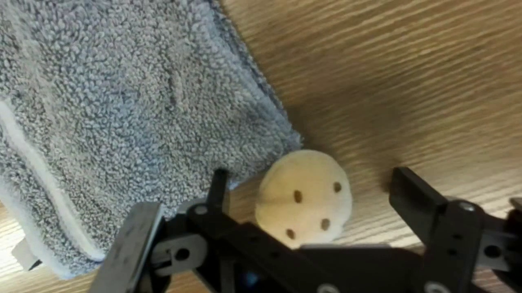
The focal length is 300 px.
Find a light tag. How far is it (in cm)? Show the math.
Pixel: (26, 254)
Opposite edges: (17, 243), (33, 268)
Apparent size = √((33 - 17)² + (268 - 243)²) = 30 px
Actual size ≈ 2.0 cm
Distance = focal length × actual size / apparent size = 300 × 2.0 / 30 = 20.0 cm
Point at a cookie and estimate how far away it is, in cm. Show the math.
Pixel: (304, 195)
Opposite edges: (262, 179), (349, 219)
Apparent size = √((349 - 262)² + (219 - 179)²) = 96 px
Actual size ≈ 4.9 cm
Distance = focal length × actual size / apparent size = 300 × 4.9 / 96 = 15.3 cm
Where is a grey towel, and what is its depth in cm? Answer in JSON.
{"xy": [122, 101], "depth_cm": 15.7}
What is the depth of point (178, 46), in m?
0.146
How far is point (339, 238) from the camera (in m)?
0.179
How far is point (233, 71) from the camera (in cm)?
14.5
